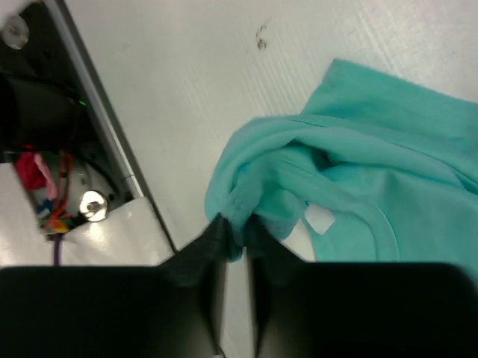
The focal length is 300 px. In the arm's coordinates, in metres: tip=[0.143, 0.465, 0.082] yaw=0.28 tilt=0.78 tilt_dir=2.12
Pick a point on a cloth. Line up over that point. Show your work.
Cloth: pixel (379, 151)
Going straight down, the gripper lands at: (236, 218)
Gap right in the picture ≈ 0.074 m
Gap up in the picture ≈ 0.033 m
Picture right, in the arm's axes = (cos(yaw), sin(yaw)) = (cos(0.28), sin(0.28)) = (0.961, 0.276)
Picture up, in the arm's axes = (-sin(yaw), cos(yaw)) = (-0.276, 0.961)
Move = gap right * picture right + gap up * picture up = 0.074 * (0.961, 0.276) + 0.033 * (-0.276, 0.961) = (0.062, 0.052) m
New position = tip + move = (0.143, 0.465) + (0.062, 0.052) = (0.205, 0.517) m
Length of the move = sqrt(0.062^2 + 0.052^2) = 0.081 m
Lined up to begin with (within 0.02 m)? 0.081 >= 0.02, so no
